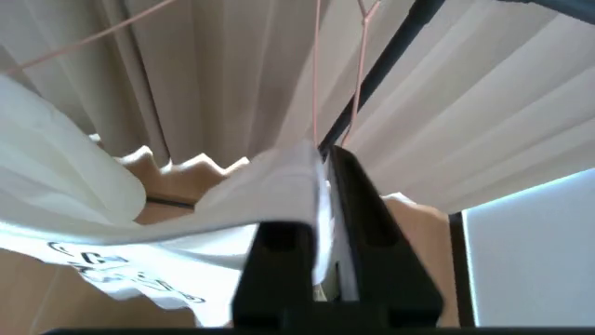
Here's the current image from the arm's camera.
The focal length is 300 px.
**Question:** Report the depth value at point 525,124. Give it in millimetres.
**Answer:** About 846mm.

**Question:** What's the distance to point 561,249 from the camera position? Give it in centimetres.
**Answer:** About 105.0cm.

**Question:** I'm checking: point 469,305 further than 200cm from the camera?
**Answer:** No.

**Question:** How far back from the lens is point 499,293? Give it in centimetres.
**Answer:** About 124.1cm.

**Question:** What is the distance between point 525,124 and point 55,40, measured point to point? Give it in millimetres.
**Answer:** About 1243mm.

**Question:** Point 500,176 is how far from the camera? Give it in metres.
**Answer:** About 1.151m.

